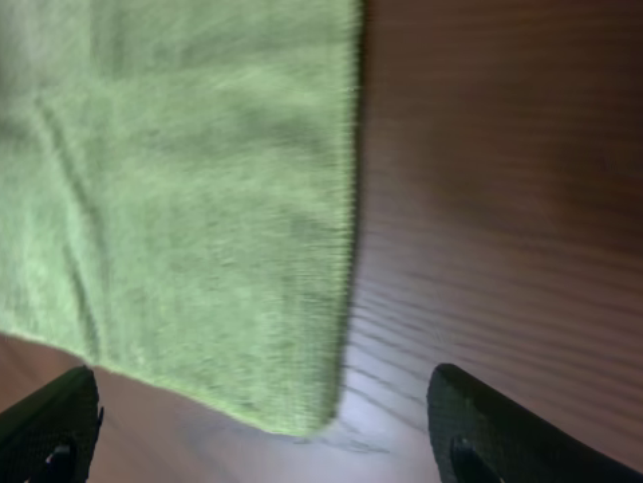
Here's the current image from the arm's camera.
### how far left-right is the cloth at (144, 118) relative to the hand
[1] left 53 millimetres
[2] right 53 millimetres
[1]

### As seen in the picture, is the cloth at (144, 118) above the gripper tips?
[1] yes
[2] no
[1]

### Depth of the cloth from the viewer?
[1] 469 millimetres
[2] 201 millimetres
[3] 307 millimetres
[2]

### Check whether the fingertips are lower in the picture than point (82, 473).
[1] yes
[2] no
[2]

